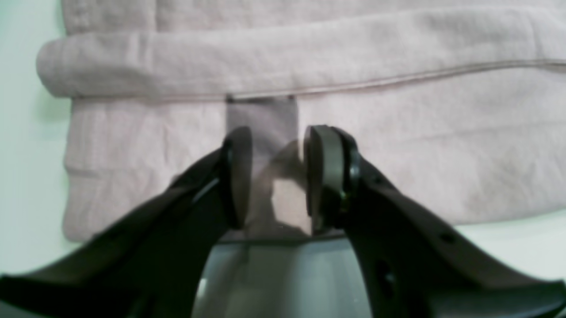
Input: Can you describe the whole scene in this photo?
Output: A wrinkled, pale grey piece of fabric lies on a light, slightly greenish surface, with part of it folded over. Two black gripper fingers reach in from the bottom of the view over the fabric's near edge.
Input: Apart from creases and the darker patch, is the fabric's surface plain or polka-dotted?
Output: Plain
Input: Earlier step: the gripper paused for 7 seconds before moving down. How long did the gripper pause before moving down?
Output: 7 seconds
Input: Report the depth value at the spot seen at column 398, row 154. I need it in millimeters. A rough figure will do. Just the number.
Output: 127
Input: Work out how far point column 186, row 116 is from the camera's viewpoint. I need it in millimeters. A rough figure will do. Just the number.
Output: 134
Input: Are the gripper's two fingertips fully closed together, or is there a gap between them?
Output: There is a gap; partly open
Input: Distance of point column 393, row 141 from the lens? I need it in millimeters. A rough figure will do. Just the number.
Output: 129
